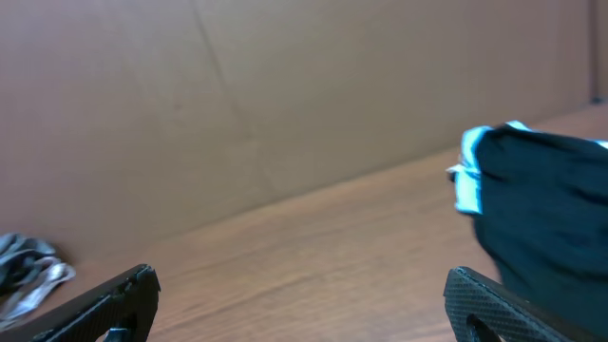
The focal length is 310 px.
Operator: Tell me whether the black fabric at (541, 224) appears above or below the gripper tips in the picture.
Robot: In the picture, the black fabric at (541, 224) is above the gripper tips.
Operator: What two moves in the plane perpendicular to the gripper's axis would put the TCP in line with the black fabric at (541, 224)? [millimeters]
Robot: Go 248 mm to the right and 112 mm down.
